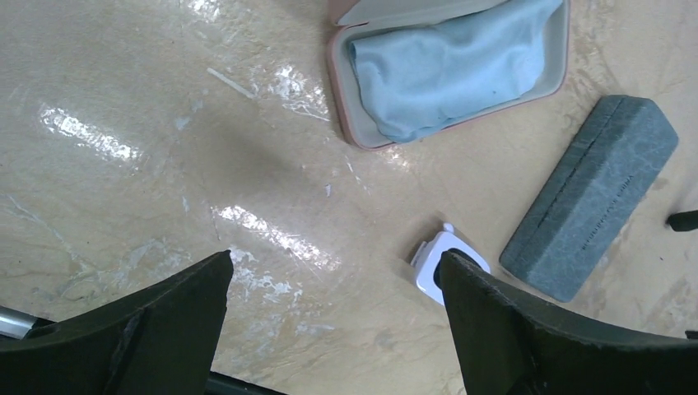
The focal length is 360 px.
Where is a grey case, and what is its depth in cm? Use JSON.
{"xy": [621, 148], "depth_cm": 25.3}
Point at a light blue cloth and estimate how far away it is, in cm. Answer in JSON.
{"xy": [442, 70], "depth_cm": 20.7}
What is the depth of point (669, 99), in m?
0.308
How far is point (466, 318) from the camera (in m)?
0.115
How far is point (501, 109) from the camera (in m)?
0.230
